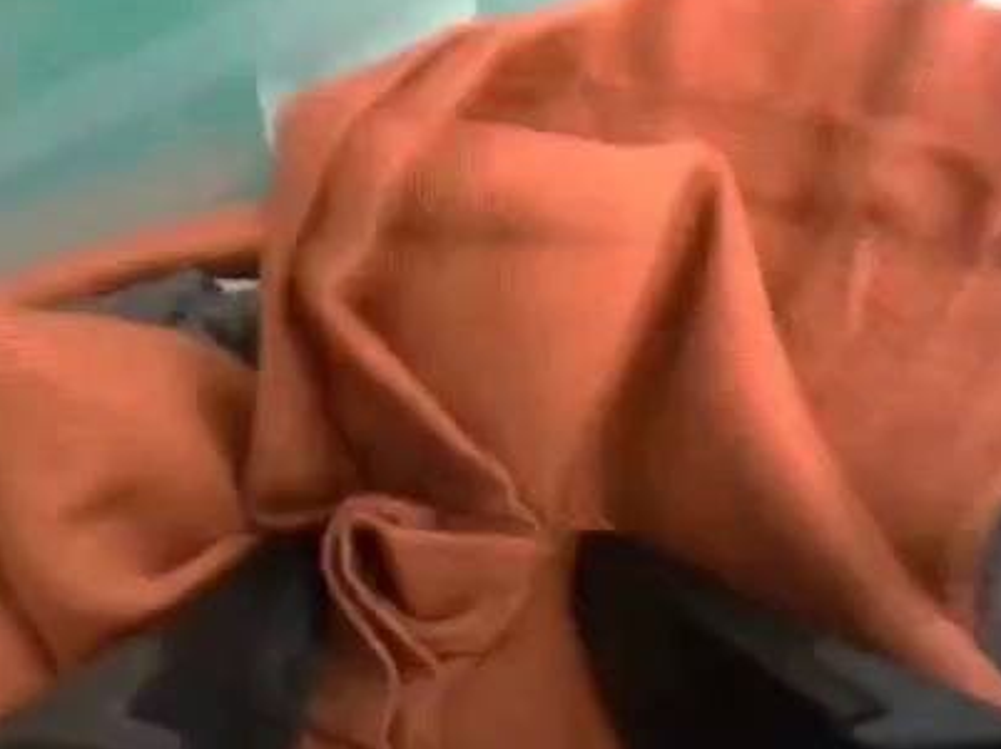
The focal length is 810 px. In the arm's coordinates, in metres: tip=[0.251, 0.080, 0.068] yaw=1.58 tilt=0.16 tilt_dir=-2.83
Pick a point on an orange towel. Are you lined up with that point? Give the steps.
Orange towel: at (501, 374)
Where the gripper would land: (464, 560)
Offset right in the picture ~ 0.003 m
Offset up in the picture ~ 0.027 m
Picture right, in the arm's axes = (cos(yaw), sin(yaw)) = (cos(1.58), sin(1.58)) = (-0.009, 1.000)
Picture up, in the arm's axes = (-sin(yaw), cos(yaw)) = (-1.000, -0.009)
Move = offset right * picture right + offset up * picture up = 0.003 * (-0.009, 1.000) + 0.027 * (-1.000, -0.009) = (-0.027, 0.003) m
Goal = tip + move = (0.251, 0.080) + (-0.027, 0.003) = (0.224, 0.083) m
Length of the move = sqrt((-0.027)**2 + 0.003**2) = 0.027 m
Lined up (within 0.02 m)? 0.027 >= 0.02, so no
